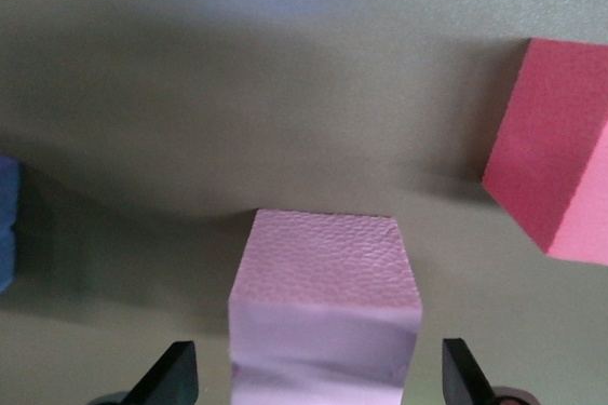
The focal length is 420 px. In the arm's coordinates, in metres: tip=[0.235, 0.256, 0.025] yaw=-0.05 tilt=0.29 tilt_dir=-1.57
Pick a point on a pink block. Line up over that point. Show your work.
Pink block: at (322, 364)
Going straight down, the gripper lands at: (320, 344)
Error right in the image ~ 0.002 m
Error up in the image ~ 0.022 m, ignoring height (the point only appears below the landing spot because of the viewpoint)
Image right, in the arm's axes = (cos(yaw), sin(yaw)) = (cos(-0.05), sin(-0.05)) = (0.999, -0.050)
Image up, in the arm's axes = (-sin(yaw), cos(yaw)) = (0.050, 0.999)
Move = error right * image right + error up * image up = 0.002 * (0.999, -0.050) + 0.022 * (0.050, 0.999) = (0.003, 0.022) m
Goal = tip + move = (0.235, 0.256) + (0.003, 0.022) = (0.238, 0.278) m
Distance to move = sqrt(0.003**2 + 0.022**2) = 0.022 m
Lined up before moving (within 0.02 m)? 0.022 >= 0.02, so no
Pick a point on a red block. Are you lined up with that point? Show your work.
Red block: at (595, 181)
Going straight down, the gripper lands at: (320, 344)
Error right in the image ~ 0.075 m
Error up in the image ~ 0.079 m
Image right, in the arm's axes = (cos(yaw), sin(yaw)) = (cos(-0.05), sin(-0.05)) = (0.999, -0.050)
Image up, in the arm's axes = (-sin(yaw), cos(yaw)) = (0.050, 0.999)
Move = error right * image right + error up * image up = 0.075 * (0.999, -0.050) + 0.079 * (0.050, 0.999) = (0.079, 0.075) m
Goal = tip + move = (0.235, 0.256) + (0.079, 0.075) = (0.314, 0.331) m
Distance to move = sqrt(0.079**2 + 0.075**2) = 0.109 m
Lined up (within 0.02 m)? 0.109 >= 0.02, so no
